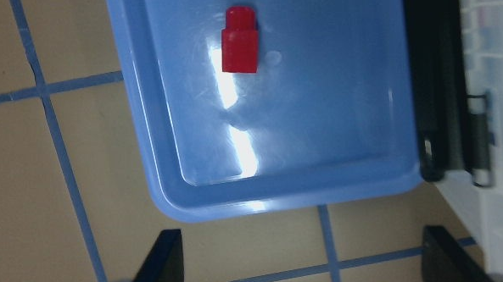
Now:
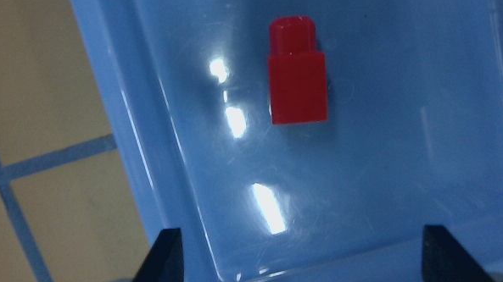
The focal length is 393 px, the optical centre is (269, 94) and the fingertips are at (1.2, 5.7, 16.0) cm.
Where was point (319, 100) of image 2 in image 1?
[252, 60]
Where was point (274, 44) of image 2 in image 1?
[227, 22]
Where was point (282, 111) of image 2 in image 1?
[228, 64]
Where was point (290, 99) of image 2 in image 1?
[234, 57]
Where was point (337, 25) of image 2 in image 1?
[273, 16]
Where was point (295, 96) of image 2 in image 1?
[237, 55]
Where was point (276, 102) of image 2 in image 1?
[225, 58]
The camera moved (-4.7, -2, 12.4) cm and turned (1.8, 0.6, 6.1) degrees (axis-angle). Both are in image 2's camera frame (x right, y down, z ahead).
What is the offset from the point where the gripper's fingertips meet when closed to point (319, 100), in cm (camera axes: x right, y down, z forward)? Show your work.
Match in image 1: (252, 60)
Lens distortion: small
Corrected for the turn = (252, 60) rotated by (-1.8, -0.6, -6.1) degrees = (245, 75)
Disparity in x = 245 − 319 = -74 px
Pixels from centre = 245 − 269 = -24 px
Depth = (focal length × move right − pixels from centre × move ahead) / disparity = (393 × (-4.7) − (-24) × 12.4) / (-74) = (-1847.1 − (-297.6)) / (-74) = -1549.5 / (-74) = 20.9 cm
Right of the camera = (x − centre x) × depth / focal length = (319 − 269) × 20.9 / 393 = 2.7 cm
Down from the camera = (y − centre y) × depth / focal length = (100 − 94) × 20.9 / 393 = 0.3 cm
From the fingertips = (right, down, depth) − fingertips = (2.7, 0.3, 20.9) − (1.2, 5.7, 16.0) = (1.5, -5.4, 4.9) cm
If I closed now, would that point be between the fingertips? no
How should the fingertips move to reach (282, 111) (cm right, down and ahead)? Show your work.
Match in image 1: (228, 64)
Lens distortion: small
Corrected for the turn = (228, 64) rotated by (-1.8, -0.6, -6.1) degrees = (222, 81)
Disparity in x = 222 − 282 = -60 px
Pixels from centre = 222 − 269 = -47 px
Depth = (focal length × move right − pixels from centre × move ahead) / disparity = (393 × (-4.7) − (-47) × 12.4) / (-60) = (-1847.1 − (-582.8)) / (-60) = -1264.3 / (-60) = 21.1 cm
Right of the camera = (x − centre x) × depth / focal length = (282 − 269) × 21.1 / 393 = 0.7 cm
Down from the camera = (y − centre y) × depth / focal length = (111 − 94) × 21.1 / 393 = 0.9 cm
From the fingertips = (right, down, depth) − fingertips = (0.7, 0.9, 21.1) − (1.2, 5.7, 16.0) = (-0.5, -4.8, 5.1) cm
If I closed now, would that point be between the fingertips? no
